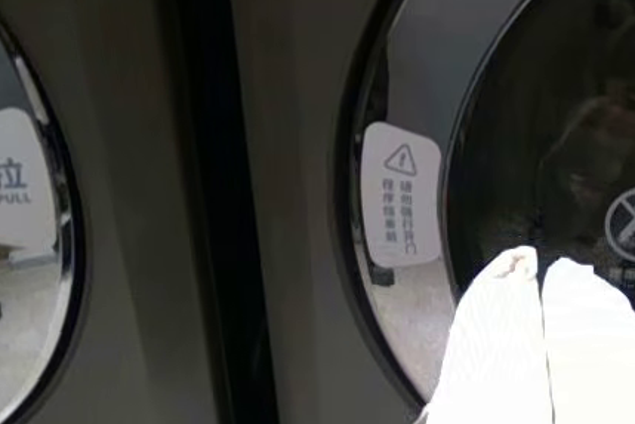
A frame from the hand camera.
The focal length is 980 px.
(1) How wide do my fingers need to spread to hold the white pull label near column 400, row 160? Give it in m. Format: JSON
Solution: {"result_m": 0.049}
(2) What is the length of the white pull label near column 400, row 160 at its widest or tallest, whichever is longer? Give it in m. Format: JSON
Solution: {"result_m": 0.090}
